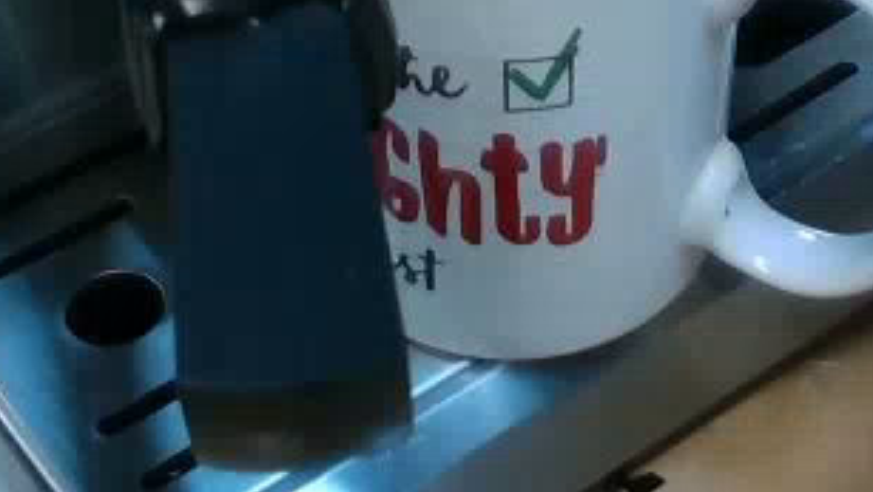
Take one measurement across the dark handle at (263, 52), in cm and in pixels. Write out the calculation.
Actual size ~ 2.6 cm
Edge pixels: (135, 70), (389, 36)
Size in the image = sqrt((389 - 135)**2 + (70 - 36)**2) = 256 px
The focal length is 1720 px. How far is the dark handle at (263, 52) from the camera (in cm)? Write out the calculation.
Depth = focal length * actual size / size in the image = 1720 * 2.6 / 256 = 17.5 cm
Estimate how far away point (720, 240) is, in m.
0.314
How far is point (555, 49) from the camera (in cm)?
26.1
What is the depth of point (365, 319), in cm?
15.0
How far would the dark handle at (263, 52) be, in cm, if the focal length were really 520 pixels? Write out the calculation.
Depth = focal length * actual size / size in the image = 520 * 2.6 / 256 = 5.3 cm
